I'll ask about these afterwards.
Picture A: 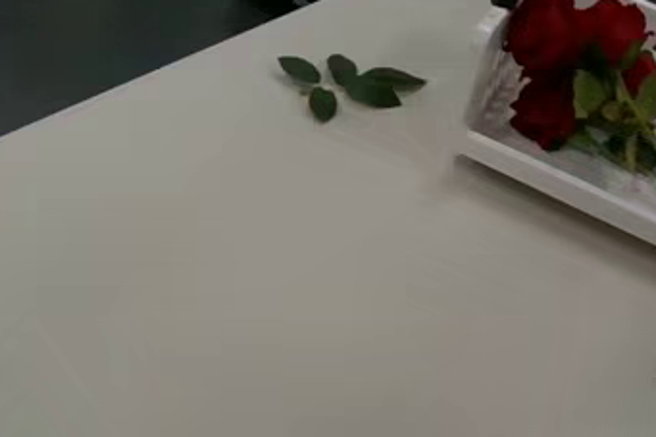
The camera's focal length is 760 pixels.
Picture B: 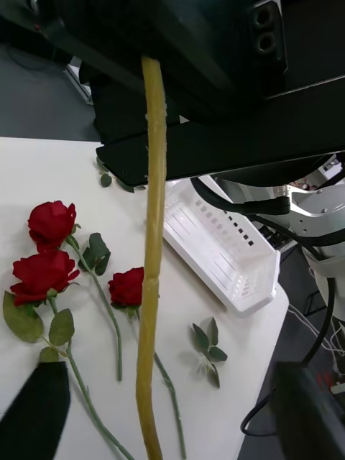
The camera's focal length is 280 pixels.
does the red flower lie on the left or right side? left
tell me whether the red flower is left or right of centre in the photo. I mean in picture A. right
